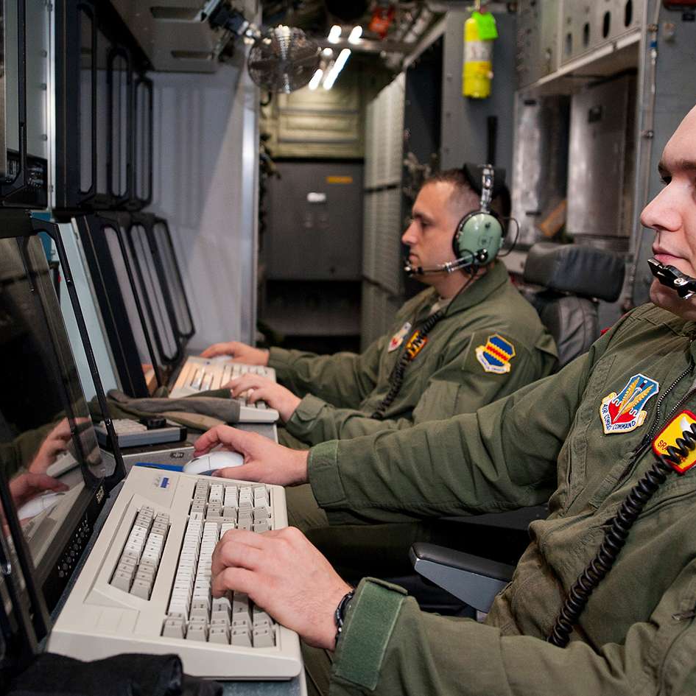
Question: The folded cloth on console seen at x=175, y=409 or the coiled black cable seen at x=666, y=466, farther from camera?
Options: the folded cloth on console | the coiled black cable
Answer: the folded cloth on console

